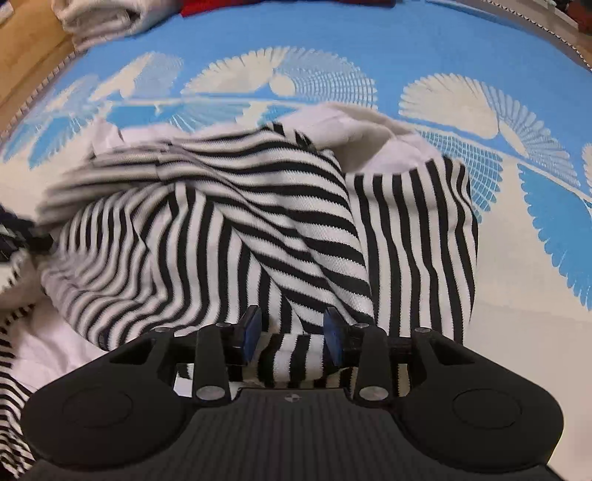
point (520, 222) distance to camera (cm): 20.2
deeper of point (477, 145) and point (498, 343): point (477, 145)
d(point (344, 70), point (477, 145)) (cm): 19.7
point (103, 78) depth from viewpoint (cm): 42.9
nearer to lens (point (260, 46) / point (344, 70)): point (344, 70)
point (260, 46)–point (520, 222) distance (cm): 44.7
point (300, 101) z-depth (cm): 29.1
